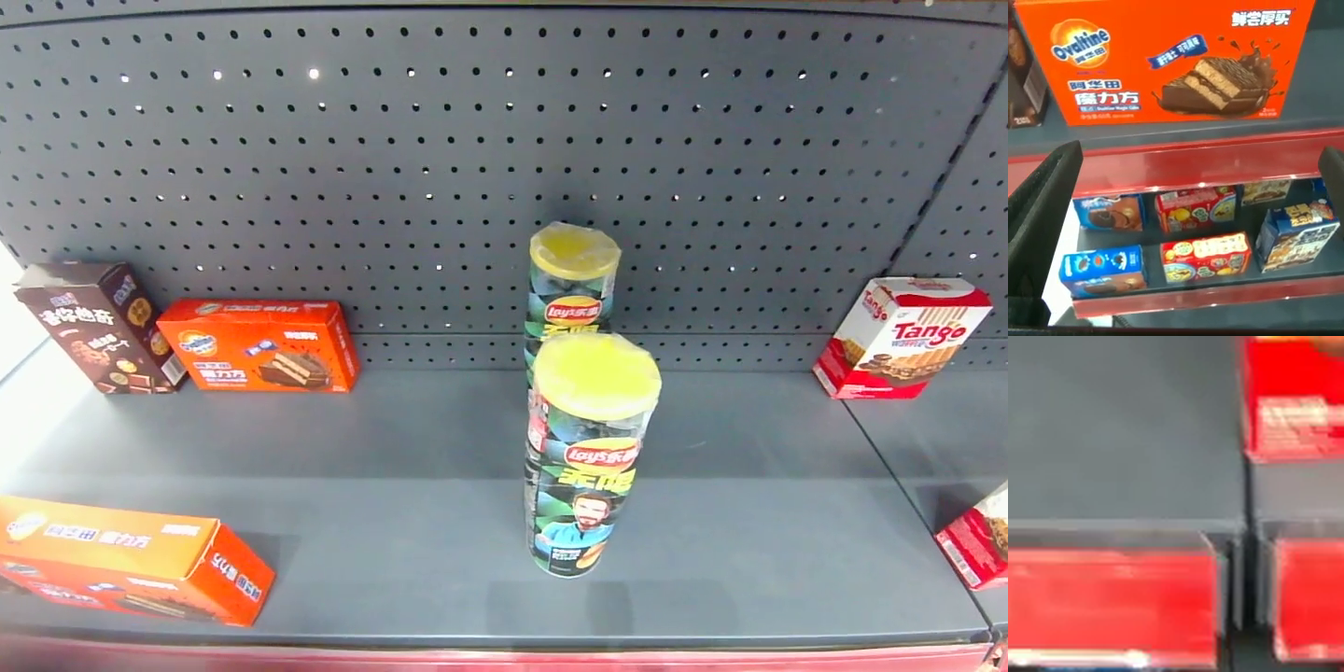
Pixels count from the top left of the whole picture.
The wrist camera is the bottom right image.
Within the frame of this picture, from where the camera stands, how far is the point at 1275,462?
25.9 centimetres

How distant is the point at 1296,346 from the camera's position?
230 millimetres

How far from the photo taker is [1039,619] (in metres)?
0.249

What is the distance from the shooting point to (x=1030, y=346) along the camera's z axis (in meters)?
0.316

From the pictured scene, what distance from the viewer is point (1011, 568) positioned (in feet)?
0.798

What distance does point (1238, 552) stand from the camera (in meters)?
0.244

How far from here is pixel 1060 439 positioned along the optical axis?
0.277m

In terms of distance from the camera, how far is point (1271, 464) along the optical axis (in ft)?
0.849

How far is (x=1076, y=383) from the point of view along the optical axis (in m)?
0.298
